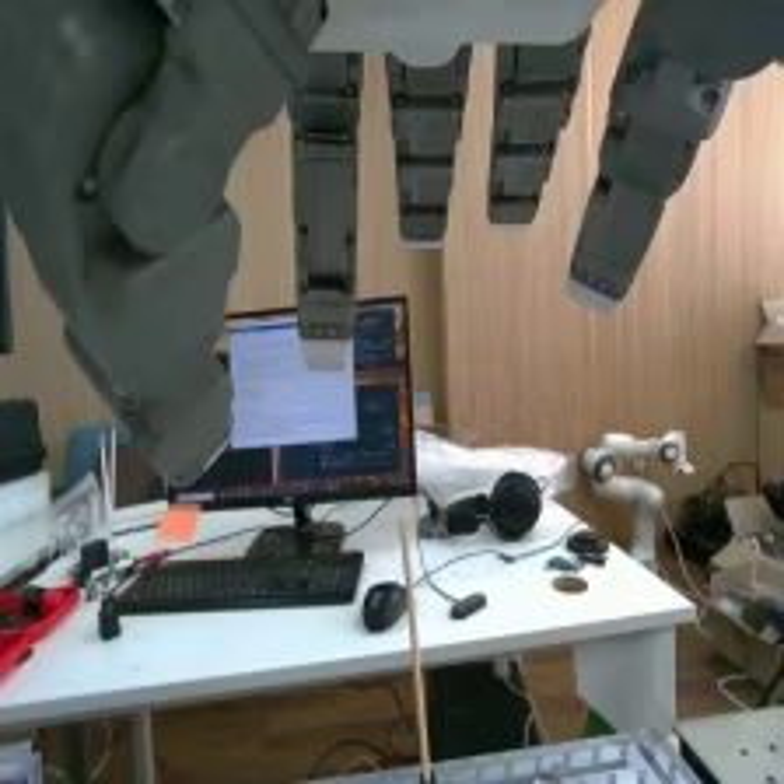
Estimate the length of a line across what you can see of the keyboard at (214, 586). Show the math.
Actual size ≈ 42.7 cm
Opposite edges: (119, 593), (357, 578)
Size in the image = √((357 − 119)² + (593 − 578)²) = 238 px
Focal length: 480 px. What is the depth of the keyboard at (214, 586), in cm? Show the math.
Distance = focal length × actual size ÷ size in the image = 480 × 42.7 ÷ 238 = 86.1 cm
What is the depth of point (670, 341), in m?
2.681
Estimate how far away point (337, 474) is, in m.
1.009
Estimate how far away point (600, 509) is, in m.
2.625
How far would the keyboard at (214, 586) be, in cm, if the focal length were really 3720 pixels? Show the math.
Distance = focal length × actual size ÷ size in the image = 3720 × 42.7 ÷ 238 = 667.4 cm
